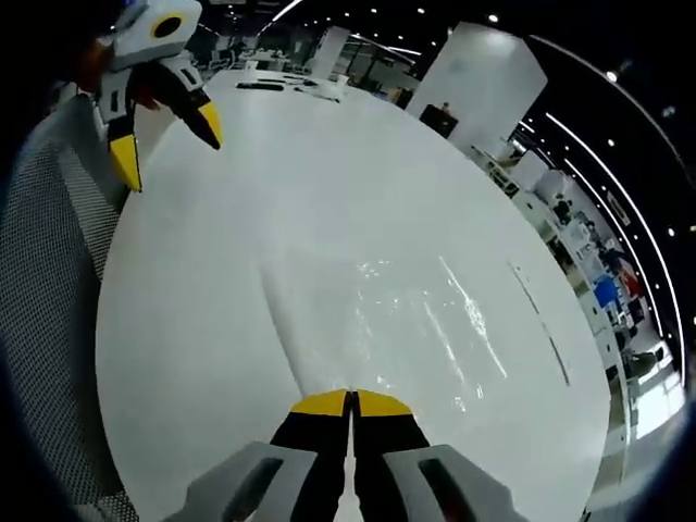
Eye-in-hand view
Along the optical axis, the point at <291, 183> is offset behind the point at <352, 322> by 3 inches.
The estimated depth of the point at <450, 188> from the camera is 19 inches.
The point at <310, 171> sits 11 inches from the camera.
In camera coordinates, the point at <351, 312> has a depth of 7 inches.
